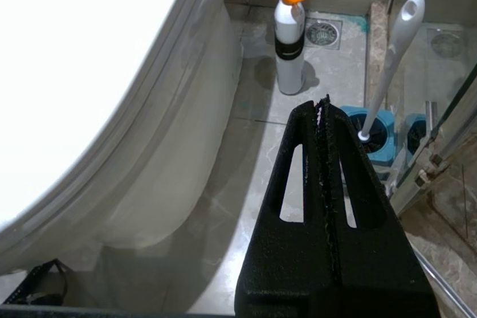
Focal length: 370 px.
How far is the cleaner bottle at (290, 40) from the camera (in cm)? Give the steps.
True size ≈ 5.7 cm
Endpoints: (274, 40), (304, 40)
Apparent size = 304 - 274 = 30 px
Depth = focal length * true size / apparent size = 370 * 5.7 / 30 = 70.3 cm
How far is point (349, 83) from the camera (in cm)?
85.4
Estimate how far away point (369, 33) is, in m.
0.882
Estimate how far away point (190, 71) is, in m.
0.476
